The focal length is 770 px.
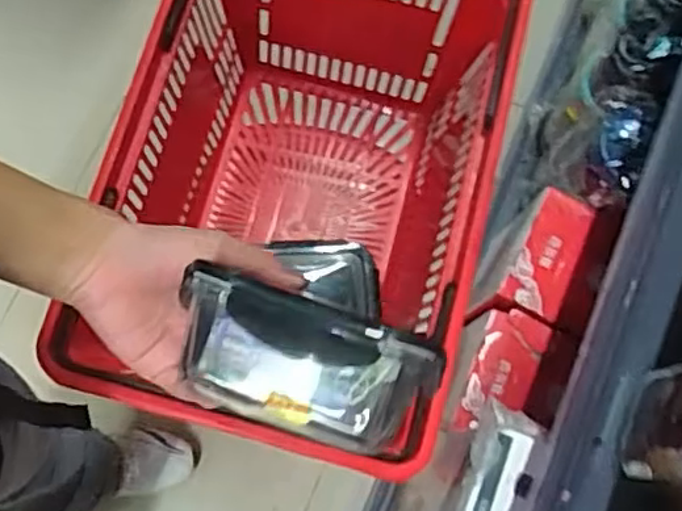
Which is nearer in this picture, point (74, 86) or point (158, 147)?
point (158, 147)

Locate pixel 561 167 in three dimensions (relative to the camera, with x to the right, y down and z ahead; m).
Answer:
(0.292, -0.118, 1.048)

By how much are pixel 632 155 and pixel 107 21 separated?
1.001 metres

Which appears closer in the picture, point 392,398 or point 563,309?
point 392,398

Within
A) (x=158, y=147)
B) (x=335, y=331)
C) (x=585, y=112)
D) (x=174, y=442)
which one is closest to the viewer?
(x=335, y=331)

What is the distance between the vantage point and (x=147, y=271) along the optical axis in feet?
1.475

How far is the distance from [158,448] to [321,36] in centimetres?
69.4

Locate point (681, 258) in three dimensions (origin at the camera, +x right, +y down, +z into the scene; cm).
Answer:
(29.0, 0.2, 68.4)

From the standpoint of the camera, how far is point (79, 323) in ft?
1.983

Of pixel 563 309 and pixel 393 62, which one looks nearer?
pixel 393 62

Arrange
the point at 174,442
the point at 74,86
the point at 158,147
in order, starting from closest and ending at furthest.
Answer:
the point at 158,147 < the point at 174,442 < the point at 74,86

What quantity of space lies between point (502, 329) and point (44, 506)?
2.200 ft

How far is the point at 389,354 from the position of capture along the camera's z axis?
35.4 cm

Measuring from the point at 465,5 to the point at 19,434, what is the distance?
24.43 inches

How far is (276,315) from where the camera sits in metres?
0.360

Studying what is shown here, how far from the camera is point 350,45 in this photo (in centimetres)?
84.0

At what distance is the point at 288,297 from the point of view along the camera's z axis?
0.360 metres

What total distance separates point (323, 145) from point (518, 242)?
11.94 inches

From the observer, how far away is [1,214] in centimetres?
41.5

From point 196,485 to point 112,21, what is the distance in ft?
3.090

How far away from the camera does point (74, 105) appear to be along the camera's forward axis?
1.479 m

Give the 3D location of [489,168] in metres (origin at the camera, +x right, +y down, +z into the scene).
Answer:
(0.137, -0.081, 0.727)

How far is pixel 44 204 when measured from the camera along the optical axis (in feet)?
1.407
